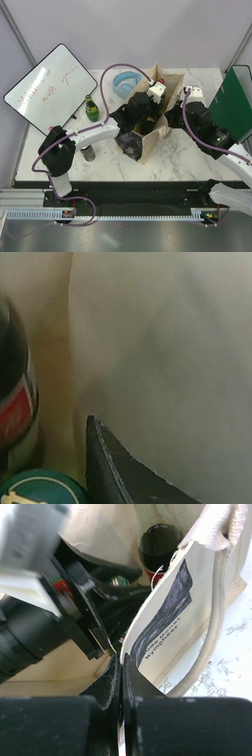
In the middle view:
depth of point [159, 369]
roughly 15.5 cm
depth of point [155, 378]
roughly 15.8 cm
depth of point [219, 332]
roughly 12.4 cm
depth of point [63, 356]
roughly 24.7 cm
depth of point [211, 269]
roughly 12.1 cm
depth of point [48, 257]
roughly 21.1 cm
